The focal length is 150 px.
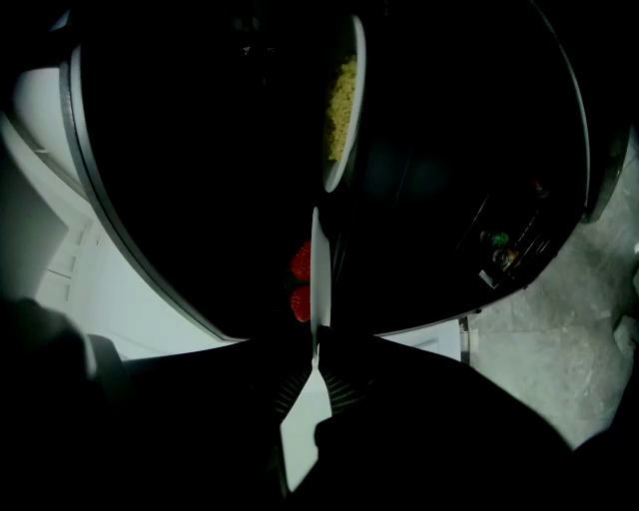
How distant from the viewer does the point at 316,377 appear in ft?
1.630

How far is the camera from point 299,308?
0.138 meters

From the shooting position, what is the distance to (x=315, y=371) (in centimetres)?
50.5
